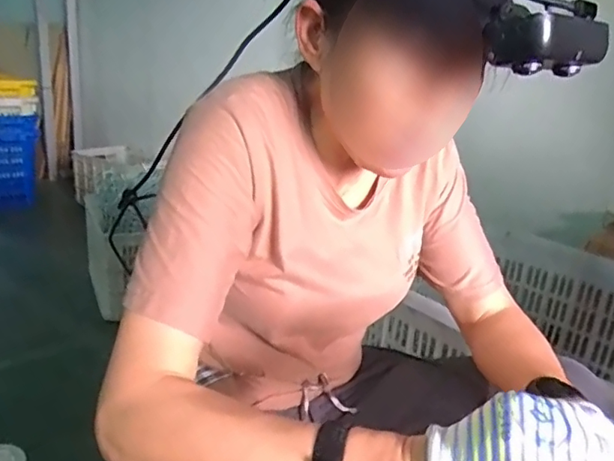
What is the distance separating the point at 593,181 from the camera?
1.656m

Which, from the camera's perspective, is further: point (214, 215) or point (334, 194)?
point (334, 194)

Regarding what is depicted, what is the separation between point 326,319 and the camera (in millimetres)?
624

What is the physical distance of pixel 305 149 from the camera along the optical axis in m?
0.583

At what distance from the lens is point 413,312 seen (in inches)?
40.43

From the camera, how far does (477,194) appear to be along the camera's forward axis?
5.616 ft

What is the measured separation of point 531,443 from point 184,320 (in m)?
0.285

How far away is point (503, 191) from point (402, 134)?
4.398ft

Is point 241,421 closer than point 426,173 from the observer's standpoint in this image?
Yes

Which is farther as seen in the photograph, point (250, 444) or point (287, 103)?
point (287, 103)

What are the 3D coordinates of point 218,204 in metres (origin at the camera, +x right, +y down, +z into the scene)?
(-0.079, -0.023, 0.474)

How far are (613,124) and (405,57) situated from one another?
1.381 metres

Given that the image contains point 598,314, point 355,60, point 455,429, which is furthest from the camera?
point 598,314

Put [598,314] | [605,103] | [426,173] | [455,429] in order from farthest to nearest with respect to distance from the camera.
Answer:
[605,103] → [598,314] → [426,173] → [455,429]

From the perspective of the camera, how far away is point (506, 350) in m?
0.658

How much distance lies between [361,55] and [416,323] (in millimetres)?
674

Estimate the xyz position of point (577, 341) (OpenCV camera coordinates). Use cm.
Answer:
(67.0, 27.6, 133.4)

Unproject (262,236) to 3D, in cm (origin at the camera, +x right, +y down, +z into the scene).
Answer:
(-4.5, 0.6, 53.8)

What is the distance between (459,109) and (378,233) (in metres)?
0.203

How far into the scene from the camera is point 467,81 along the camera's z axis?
472 millimetres

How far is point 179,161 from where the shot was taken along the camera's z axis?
19.26 inches

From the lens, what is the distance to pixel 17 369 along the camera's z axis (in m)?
1.527

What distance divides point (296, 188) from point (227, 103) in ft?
0.382
